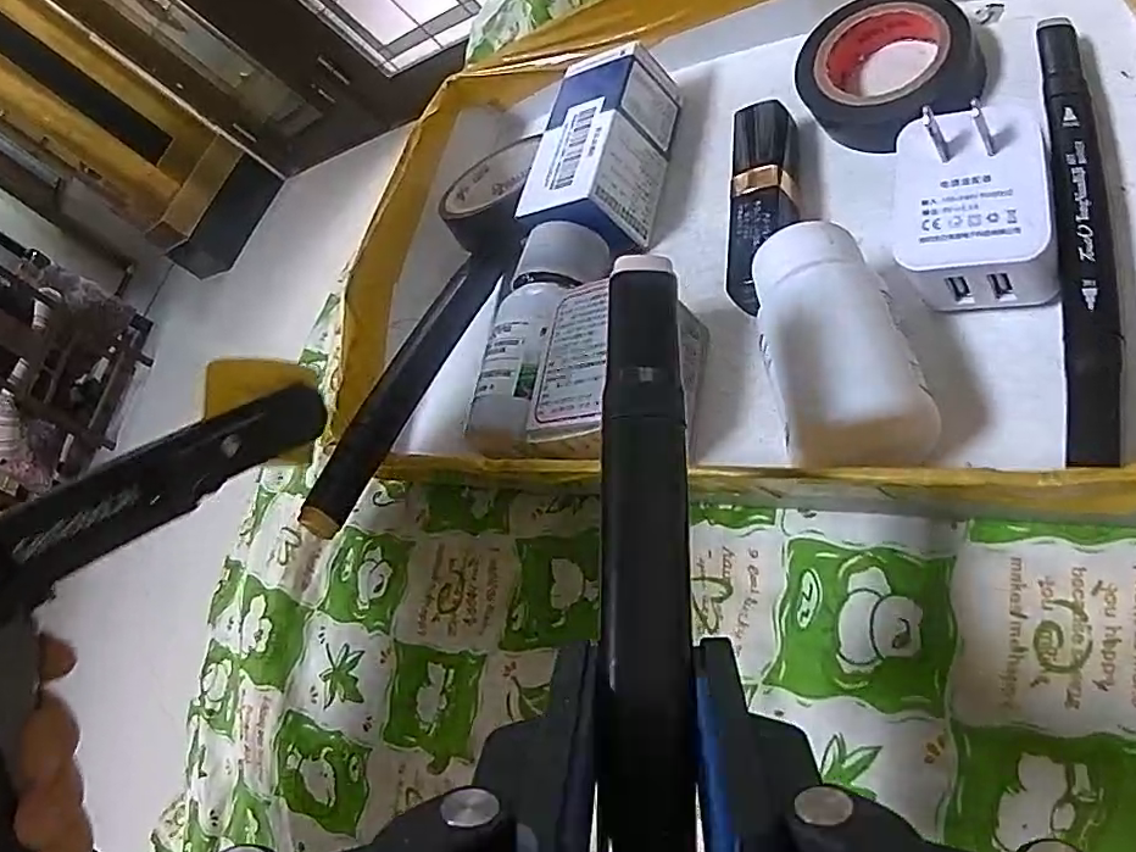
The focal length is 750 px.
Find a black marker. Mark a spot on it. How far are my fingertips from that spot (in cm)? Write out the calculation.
Where the fingertips would meet: pixel (652, 669), depth ~ 12.9 cm
Black marker: pixel (642, 571), depth ~ 11.6 cm
Ahead = object depth - fingertip depth = 11.6 - 12.9 = -1.3 cm
Right of the fingertips ~ -0.2 cm
Down from the fingertips ~ -2.0 cm
Straight-line distance = sqrt(ahead**2 + right**2 + down**2) = sqrt((-1.3)**2 + (-0.2)**2 + (-2.0)**2) = 2.4 cm
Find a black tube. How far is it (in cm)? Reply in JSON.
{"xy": [759, 193], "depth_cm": 20.9}
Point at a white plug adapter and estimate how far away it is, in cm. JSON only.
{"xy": [978, 217], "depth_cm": 15.7}
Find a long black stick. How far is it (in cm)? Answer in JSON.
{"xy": [395, 400], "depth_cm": 24.5}
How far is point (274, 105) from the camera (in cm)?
199.5
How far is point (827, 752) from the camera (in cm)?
15.5
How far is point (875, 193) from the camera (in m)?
0.206
